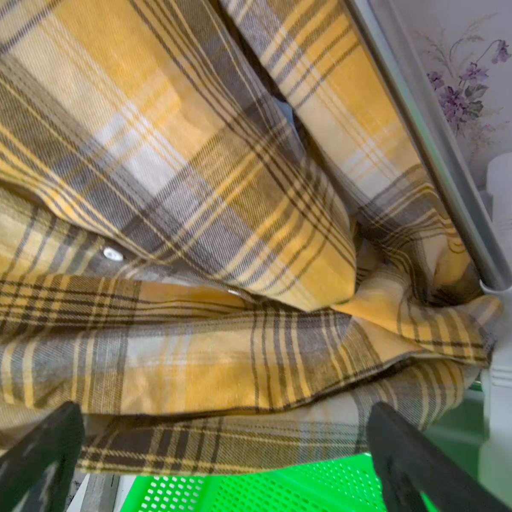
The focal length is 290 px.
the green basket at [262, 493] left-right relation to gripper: right
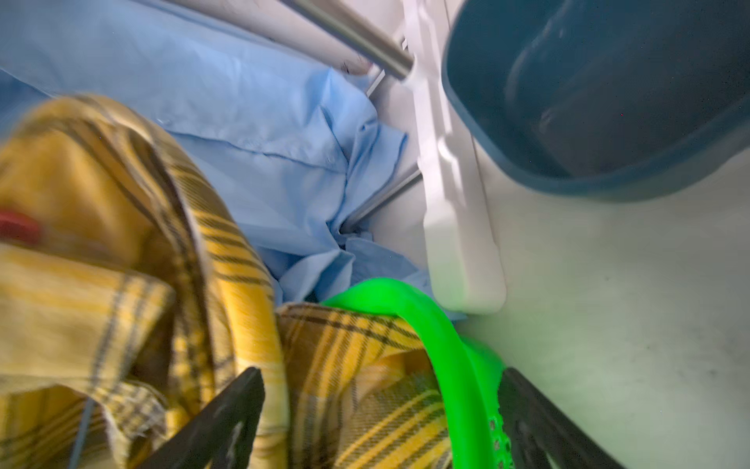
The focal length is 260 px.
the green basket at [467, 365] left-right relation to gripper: right
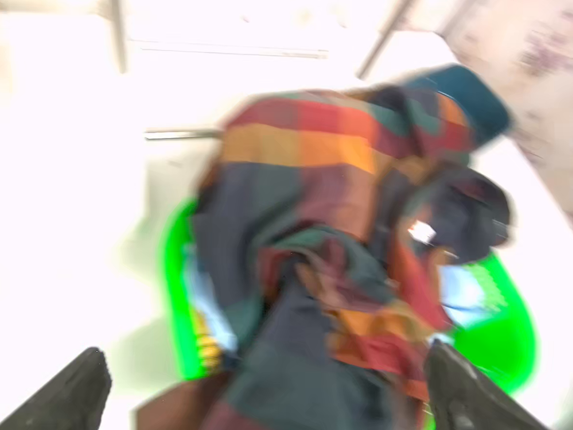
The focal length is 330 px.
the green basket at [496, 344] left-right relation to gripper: right
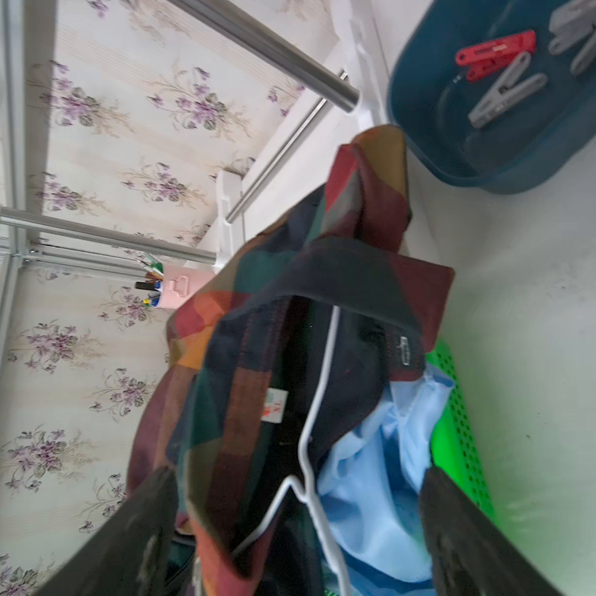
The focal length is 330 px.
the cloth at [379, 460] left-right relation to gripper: right
